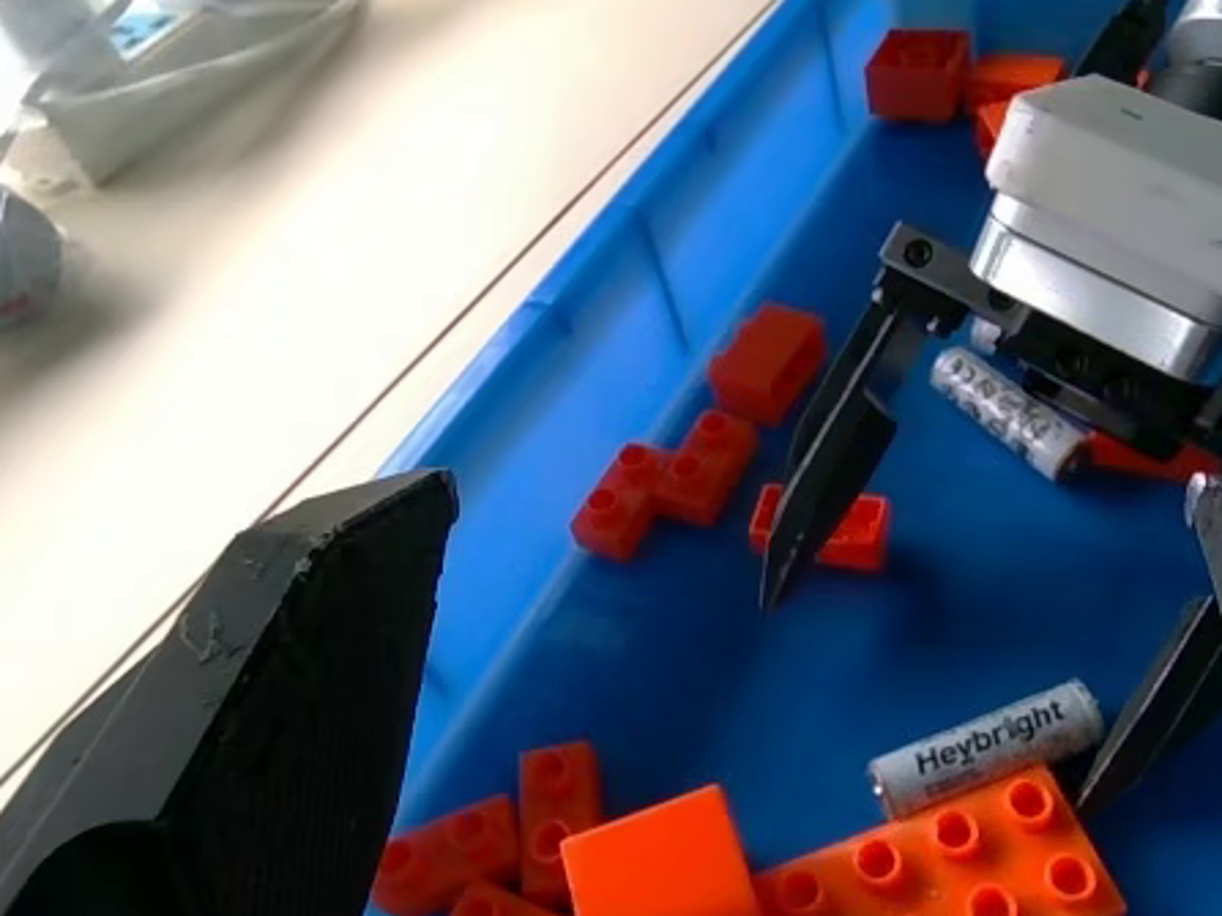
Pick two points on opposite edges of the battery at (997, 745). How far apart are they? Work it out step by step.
Physical size ~ 4.5 cm
Edges: (876, 790), (1097, 709)
Size in pixels = sqrt((1097 - 876)**2 + (790 - 709)**2) = 235 px
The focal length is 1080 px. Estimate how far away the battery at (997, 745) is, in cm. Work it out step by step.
Depth = focal length * physical size / size in pixels = 1080 * 4.5 / 235 = 20.7 cm
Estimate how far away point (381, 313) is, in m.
0.369
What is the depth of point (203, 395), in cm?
35.7
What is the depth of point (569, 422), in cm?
26.4
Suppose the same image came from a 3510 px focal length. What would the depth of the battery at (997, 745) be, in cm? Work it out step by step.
Depth = focal length * physical size / size in pixels = 3510 * 4.5 / 235 = 67.2 cm
